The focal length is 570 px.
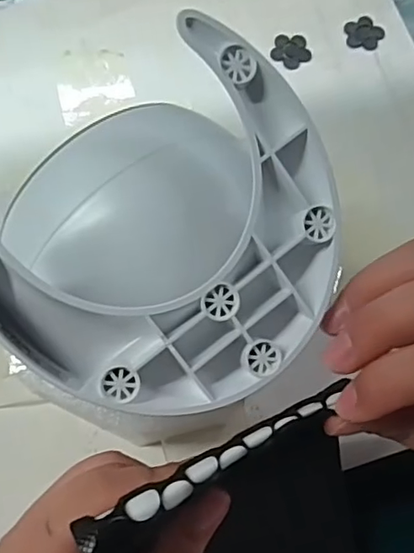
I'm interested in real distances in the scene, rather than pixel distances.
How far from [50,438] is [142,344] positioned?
0.12 m

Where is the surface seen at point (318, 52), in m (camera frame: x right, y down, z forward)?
(0.075, -0.146, 0.389)

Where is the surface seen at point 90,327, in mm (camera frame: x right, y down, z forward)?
(-37, 17, 182)

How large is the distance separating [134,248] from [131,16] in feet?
0.84

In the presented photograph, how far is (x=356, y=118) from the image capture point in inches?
14.46

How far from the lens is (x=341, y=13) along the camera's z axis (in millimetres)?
398

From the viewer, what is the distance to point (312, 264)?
0.624 feet

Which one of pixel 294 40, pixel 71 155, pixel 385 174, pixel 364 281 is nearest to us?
pixel 364 281

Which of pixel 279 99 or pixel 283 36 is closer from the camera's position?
pixel 279 99

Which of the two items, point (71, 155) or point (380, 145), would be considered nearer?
point (71, 155)

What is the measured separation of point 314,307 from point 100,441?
145 mm

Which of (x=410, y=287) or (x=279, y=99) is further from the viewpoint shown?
(x=279, y=99)

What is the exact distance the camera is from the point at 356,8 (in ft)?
1.31

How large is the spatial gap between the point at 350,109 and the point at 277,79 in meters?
0.20

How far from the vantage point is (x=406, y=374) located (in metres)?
0.16

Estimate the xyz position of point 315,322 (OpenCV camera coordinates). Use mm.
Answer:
(36, 15, 184)

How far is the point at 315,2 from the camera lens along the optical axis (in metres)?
0.40

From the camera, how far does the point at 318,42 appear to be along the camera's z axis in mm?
392

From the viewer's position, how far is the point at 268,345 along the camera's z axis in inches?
7.18

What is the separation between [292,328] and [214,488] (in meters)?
0.06

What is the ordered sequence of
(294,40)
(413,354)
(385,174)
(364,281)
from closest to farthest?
(413,354) < (364,281) < (385,174) < (294,40)

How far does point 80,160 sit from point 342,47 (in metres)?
0.25

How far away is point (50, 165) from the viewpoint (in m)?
0.21
